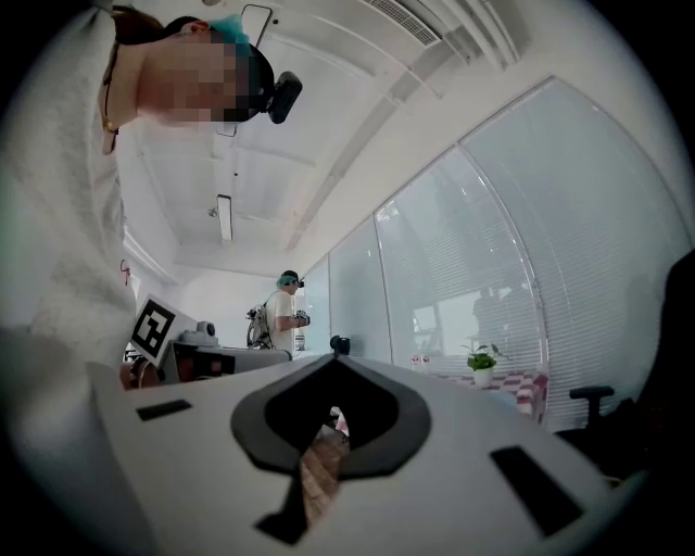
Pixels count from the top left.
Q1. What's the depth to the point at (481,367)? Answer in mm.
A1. 554 millimetres.

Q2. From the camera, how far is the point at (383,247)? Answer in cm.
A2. 155.4 centimetres.

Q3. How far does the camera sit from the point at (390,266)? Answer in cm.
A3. 146.5 centimetres.

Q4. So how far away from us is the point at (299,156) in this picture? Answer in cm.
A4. 201.5 centimetres.

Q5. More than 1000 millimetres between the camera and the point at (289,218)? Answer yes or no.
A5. Yes.

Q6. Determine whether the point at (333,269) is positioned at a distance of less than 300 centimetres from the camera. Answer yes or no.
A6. Yes.

